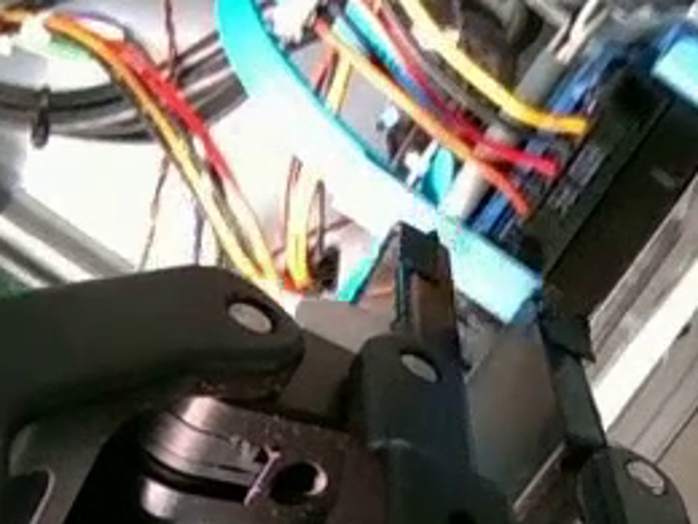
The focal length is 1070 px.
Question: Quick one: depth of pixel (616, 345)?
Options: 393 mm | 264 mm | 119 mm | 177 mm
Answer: 177 mm

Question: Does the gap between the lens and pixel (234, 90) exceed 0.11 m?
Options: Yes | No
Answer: Yes

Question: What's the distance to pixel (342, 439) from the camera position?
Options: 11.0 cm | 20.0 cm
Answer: 11.0 cm

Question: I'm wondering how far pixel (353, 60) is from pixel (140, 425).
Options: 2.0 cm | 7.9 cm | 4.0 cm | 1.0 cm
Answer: 7.9 cm

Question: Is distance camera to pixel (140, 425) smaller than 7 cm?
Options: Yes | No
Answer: No

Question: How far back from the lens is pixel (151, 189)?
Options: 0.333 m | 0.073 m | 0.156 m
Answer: 0.333 m

